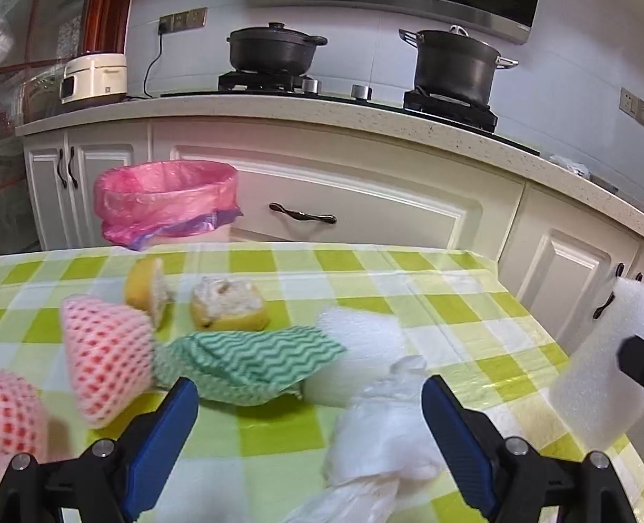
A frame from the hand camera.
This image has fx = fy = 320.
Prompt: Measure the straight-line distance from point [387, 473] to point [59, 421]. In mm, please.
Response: 230 millimeters

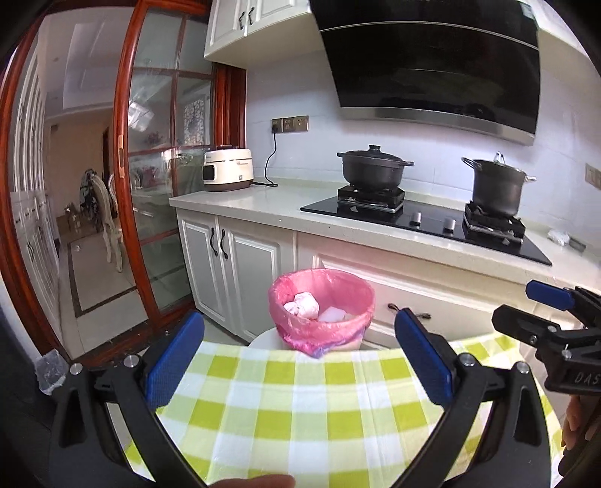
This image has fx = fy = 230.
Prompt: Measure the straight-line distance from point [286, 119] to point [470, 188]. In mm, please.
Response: 1050 millimeters

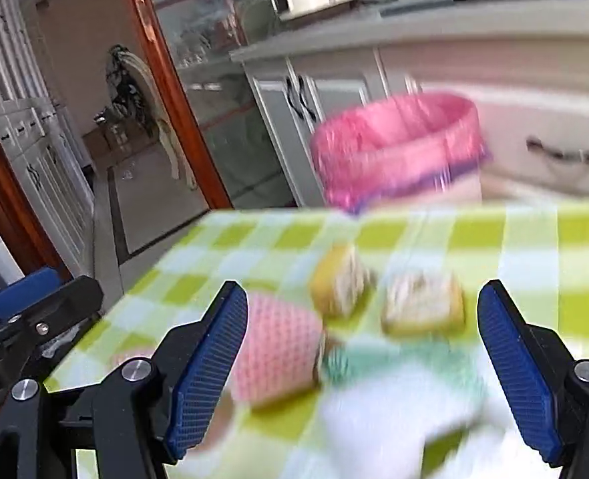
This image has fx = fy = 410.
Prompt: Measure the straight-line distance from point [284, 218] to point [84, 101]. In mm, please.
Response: 5277 millimeters

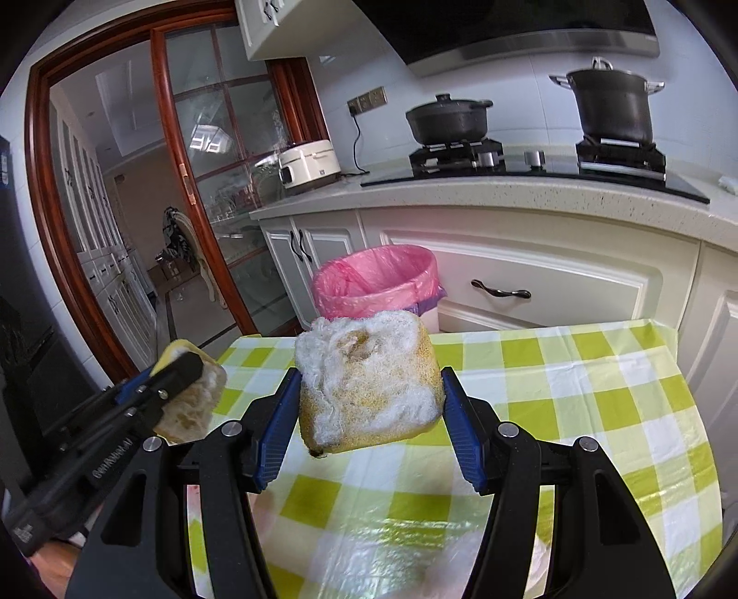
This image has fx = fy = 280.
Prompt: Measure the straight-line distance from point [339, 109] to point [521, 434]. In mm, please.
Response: 1609 millimeters

